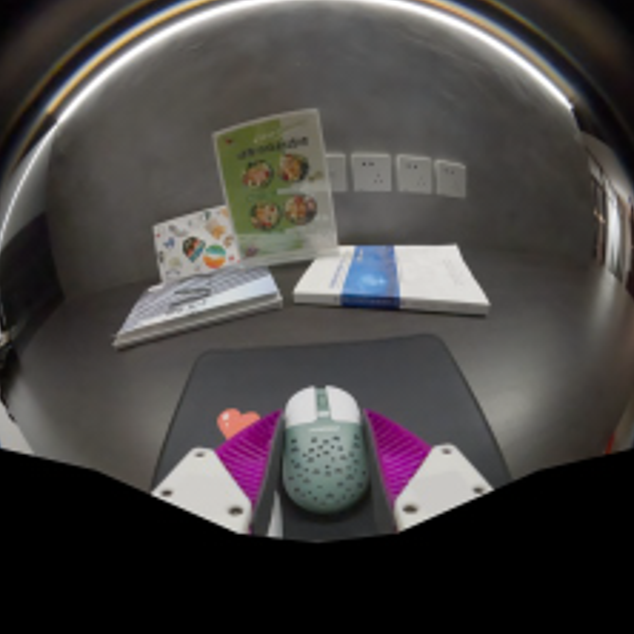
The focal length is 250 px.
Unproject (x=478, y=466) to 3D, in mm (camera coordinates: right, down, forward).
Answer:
(129, 120, 138)

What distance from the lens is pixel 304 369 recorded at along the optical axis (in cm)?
26.1

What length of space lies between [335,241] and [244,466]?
46.3 centimetres

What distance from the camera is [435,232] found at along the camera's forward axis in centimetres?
55.2

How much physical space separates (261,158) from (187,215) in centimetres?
23.0

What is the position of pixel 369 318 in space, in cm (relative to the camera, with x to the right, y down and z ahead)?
(7.3, 0.2, 34.0)

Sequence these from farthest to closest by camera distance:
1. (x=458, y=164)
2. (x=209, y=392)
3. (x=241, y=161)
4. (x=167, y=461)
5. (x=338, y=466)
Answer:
(x=458, y=164) → (x=241, y=161) → (x=209, y=392) → (x=167, y=461) → (x=338, y=466)

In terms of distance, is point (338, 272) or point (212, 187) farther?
point (212, 187)

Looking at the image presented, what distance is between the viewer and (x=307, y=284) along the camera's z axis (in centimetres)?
39.4

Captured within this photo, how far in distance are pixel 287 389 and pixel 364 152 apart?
0.506 m

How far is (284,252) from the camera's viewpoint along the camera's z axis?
19.88 inches

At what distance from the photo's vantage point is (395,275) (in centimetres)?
39.3

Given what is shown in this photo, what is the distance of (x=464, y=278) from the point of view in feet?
1.211

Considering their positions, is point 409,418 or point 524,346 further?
point 524,346

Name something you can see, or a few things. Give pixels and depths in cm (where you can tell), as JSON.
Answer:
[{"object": "blue-and-white box", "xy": [392, 278], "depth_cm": 38.5}, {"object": "white mouse", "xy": [321, 455], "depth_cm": 12.5}, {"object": "booklet", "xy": [198, 304]}, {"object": "table", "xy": [84, 355]}, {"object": "dark mat", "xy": [326, 364], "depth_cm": 26.6}]

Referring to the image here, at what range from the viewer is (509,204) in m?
0.487

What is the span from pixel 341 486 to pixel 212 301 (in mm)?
363

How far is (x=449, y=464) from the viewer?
0.078 m
